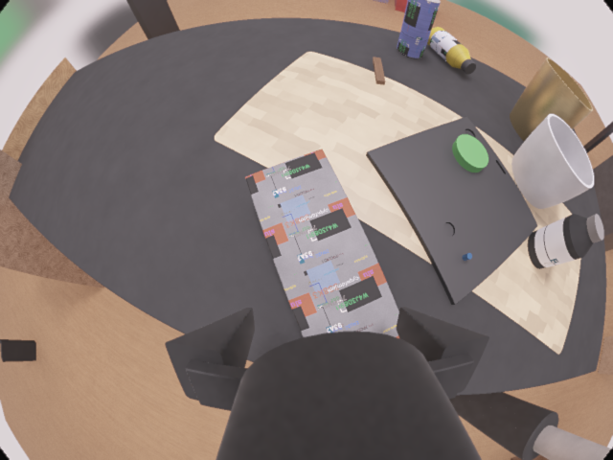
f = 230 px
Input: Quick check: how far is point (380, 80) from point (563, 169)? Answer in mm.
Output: 288
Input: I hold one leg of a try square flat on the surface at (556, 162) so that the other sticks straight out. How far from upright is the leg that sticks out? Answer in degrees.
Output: 89
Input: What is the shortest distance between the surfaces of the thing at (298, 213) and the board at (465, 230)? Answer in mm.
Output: 60
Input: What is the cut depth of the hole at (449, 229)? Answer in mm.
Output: 3
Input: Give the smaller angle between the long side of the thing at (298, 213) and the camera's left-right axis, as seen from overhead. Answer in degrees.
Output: 68
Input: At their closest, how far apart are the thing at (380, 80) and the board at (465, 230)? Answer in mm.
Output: 104
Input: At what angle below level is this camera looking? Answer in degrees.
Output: 73
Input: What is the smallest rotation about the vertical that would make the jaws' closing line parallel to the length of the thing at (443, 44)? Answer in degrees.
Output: 72
